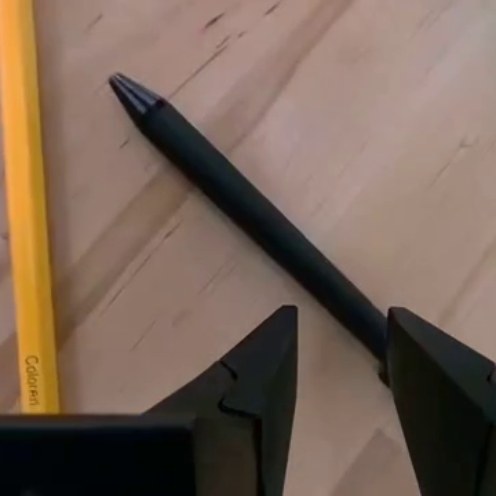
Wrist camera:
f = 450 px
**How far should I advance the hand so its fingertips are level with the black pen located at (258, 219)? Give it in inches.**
0.5 in.

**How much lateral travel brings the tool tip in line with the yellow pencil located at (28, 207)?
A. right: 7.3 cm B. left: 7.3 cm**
B. left: 7.3 cm

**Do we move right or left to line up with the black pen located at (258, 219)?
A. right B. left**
B. left

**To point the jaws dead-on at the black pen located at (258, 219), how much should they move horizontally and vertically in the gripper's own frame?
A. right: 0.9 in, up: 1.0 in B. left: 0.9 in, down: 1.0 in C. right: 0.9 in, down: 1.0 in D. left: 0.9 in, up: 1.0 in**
D. left: 0.9 in, up: 1.0 in

